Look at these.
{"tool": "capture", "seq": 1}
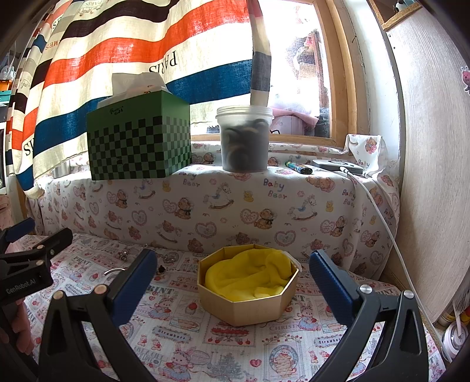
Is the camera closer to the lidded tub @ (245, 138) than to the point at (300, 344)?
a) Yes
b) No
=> b
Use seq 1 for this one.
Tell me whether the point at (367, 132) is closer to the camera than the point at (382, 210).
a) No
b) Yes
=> a
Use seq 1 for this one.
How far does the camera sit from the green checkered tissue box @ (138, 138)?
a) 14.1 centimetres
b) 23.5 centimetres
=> b
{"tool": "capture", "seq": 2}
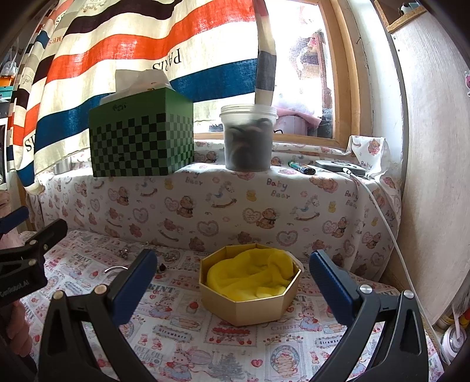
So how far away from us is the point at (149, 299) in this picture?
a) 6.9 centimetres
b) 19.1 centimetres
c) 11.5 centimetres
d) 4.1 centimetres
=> b
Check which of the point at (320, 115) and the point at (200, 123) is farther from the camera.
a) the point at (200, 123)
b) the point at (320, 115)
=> b
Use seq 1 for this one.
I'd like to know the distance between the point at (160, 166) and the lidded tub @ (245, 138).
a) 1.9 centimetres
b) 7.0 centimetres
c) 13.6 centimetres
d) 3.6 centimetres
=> c
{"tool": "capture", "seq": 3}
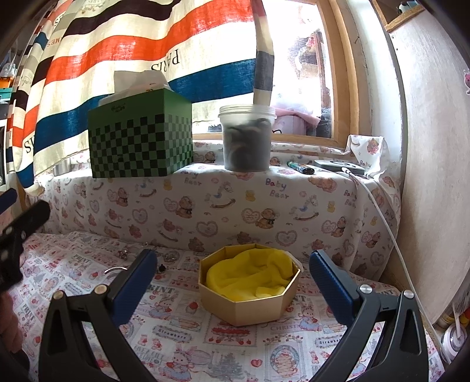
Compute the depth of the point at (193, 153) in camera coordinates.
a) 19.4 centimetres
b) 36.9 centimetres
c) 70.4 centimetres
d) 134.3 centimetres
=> b
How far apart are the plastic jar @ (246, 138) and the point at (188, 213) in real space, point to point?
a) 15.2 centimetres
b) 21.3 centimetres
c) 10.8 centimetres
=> a
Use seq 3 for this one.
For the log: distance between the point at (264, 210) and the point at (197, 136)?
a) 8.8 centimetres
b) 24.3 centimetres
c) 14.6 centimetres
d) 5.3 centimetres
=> b
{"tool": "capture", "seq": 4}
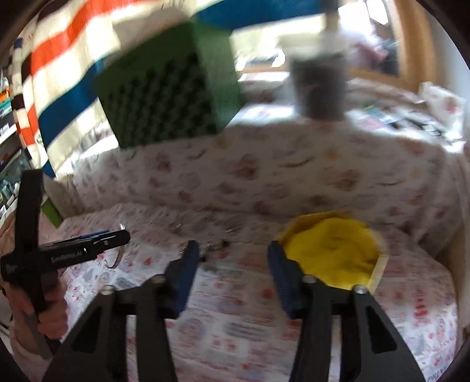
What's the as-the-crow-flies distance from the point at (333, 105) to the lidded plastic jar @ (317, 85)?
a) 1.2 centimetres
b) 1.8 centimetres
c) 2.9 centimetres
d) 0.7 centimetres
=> c
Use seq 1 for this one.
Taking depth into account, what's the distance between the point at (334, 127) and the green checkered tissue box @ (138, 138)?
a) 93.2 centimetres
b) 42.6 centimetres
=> b
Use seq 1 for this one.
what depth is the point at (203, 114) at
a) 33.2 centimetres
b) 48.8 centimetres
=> a
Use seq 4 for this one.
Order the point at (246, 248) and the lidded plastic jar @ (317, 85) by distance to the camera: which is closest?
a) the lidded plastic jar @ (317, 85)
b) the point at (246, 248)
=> a
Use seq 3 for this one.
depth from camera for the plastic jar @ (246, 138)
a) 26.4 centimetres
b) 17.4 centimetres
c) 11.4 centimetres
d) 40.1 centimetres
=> a
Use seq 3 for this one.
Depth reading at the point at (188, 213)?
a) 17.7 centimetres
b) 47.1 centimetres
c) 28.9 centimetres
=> c
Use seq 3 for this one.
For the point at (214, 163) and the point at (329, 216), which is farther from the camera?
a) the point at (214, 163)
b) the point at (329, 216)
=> a
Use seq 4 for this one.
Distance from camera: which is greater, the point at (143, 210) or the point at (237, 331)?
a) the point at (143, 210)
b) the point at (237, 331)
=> a
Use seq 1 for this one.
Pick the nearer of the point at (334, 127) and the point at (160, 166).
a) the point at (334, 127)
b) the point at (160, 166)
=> b
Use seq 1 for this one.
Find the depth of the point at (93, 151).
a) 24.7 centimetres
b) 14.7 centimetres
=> a
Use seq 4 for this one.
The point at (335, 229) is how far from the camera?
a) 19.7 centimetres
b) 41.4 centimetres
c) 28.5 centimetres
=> a
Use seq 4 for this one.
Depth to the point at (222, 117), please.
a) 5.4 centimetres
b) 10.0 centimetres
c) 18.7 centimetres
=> c
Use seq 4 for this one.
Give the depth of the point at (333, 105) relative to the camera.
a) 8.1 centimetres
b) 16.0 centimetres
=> b
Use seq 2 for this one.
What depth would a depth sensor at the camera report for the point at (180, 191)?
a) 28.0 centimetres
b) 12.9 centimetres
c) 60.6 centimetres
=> a
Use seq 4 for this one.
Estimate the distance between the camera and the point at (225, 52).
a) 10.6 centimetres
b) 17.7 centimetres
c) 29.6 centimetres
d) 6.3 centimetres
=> b
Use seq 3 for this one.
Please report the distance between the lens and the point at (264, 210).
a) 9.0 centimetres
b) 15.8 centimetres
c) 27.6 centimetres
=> c
